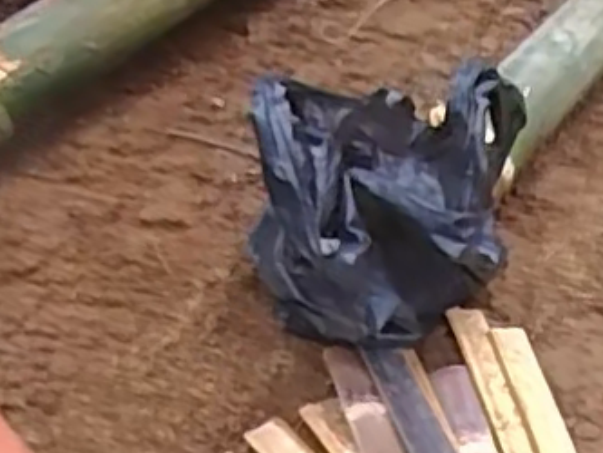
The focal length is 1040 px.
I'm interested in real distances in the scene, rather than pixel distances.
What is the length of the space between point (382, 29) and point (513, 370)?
1.194 ft

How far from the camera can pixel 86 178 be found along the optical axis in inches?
31.14

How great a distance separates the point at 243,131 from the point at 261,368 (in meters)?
0.21

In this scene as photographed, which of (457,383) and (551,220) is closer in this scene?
(457,383)

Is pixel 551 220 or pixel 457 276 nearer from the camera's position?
pixel 457 276

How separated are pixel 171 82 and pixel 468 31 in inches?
9.77

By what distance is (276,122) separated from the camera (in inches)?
21.74

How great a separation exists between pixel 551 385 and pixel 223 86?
1.220 feet

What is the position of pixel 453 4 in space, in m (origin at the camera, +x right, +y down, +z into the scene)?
(0.135, -0.194, 0.925)

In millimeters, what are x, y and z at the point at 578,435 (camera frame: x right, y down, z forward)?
(171, 129, 619)

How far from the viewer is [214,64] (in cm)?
87.9

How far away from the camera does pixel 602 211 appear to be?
29.45 inches

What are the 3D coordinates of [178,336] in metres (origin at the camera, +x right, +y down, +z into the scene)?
(-0.078, 0.072, 0.695)

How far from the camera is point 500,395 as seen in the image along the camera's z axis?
0.63 m

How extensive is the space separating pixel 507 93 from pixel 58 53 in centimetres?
35.6

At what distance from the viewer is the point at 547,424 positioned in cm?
61.7

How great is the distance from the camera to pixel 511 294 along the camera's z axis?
70.4 cm

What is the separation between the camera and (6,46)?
78.0 cm

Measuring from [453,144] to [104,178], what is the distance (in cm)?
31.8

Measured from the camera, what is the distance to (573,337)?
0.67 m
